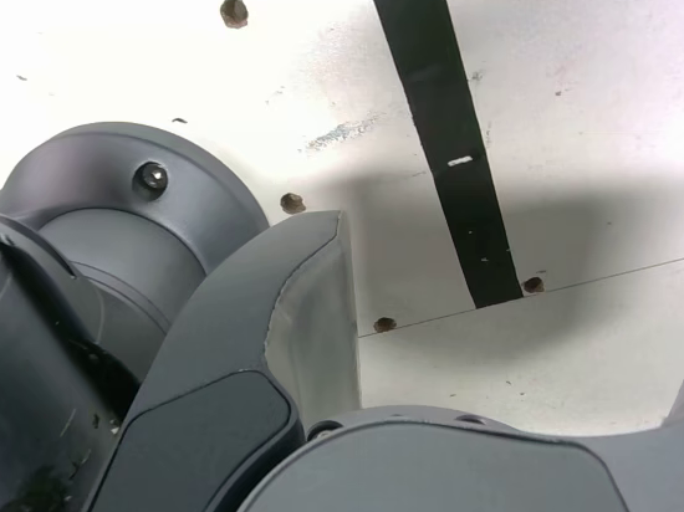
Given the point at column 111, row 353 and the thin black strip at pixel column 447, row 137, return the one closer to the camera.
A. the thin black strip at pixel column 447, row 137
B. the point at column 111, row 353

B.

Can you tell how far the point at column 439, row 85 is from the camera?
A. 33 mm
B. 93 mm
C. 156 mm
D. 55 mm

C.

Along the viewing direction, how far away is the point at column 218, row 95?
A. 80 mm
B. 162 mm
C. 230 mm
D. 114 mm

B.

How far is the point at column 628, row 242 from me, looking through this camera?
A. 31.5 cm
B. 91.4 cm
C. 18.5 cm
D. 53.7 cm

C.

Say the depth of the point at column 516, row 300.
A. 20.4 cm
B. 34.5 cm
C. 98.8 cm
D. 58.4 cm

A.

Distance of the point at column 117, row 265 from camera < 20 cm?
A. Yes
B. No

A.

